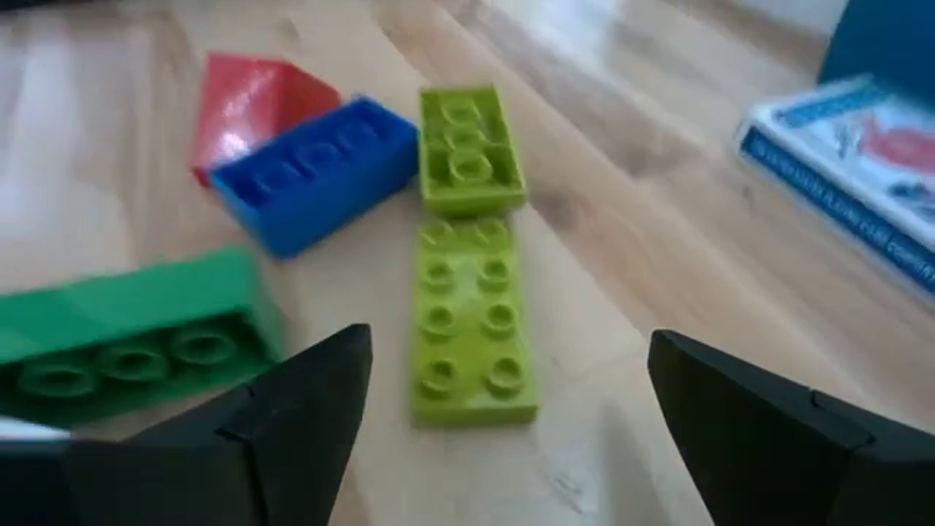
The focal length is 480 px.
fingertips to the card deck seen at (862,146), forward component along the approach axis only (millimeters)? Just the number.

77

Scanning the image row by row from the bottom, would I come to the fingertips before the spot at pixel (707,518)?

Nope

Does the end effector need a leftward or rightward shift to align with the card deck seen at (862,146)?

right

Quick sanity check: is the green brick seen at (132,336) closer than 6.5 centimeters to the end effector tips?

Nope

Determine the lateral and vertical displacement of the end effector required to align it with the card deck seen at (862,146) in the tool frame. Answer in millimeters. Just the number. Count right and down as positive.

130, -36

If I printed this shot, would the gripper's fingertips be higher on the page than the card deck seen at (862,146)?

Nope

